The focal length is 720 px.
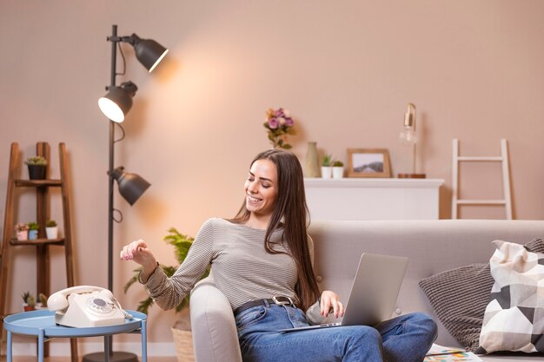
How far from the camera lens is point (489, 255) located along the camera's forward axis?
2.81 meters

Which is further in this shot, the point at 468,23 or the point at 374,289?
the point at 468,23

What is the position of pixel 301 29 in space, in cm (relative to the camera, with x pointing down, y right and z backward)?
(-93, 18, -445)

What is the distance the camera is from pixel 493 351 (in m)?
2.53

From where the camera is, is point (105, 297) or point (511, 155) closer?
point (105, 297)

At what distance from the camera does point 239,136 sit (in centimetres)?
442

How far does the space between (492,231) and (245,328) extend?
3.69 ft

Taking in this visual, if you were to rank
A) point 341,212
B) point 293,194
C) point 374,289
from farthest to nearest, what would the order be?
point 341,212 > point 293,194 > point 374,289

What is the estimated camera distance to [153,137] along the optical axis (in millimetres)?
4426

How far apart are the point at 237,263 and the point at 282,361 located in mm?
445

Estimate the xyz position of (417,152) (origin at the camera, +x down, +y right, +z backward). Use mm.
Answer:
(-176, 895, -4441)

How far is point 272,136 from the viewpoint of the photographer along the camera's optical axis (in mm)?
4305

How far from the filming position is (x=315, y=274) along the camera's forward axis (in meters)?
2.78

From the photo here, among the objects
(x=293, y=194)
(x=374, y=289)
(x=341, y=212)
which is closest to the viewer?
(x=374, y=289)

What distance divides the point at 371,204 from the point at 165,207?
49.2 inches

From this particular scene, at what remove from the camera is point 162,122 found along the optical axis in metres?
4.43

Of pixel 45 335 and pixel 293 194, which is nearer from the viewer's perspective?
pixel 45 335

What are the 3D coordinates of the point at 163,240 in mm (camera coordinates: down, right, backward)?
(355, -649, -4336)

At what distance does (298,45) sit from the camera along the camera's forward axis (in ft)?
14.6

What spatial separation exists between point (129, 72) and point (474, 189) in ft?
7.38

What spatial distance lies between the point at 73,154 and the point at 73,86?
16.6 inches

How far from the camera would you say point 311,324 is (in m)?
2.43

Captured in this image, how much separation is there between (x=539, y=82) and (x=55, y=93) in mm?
2976
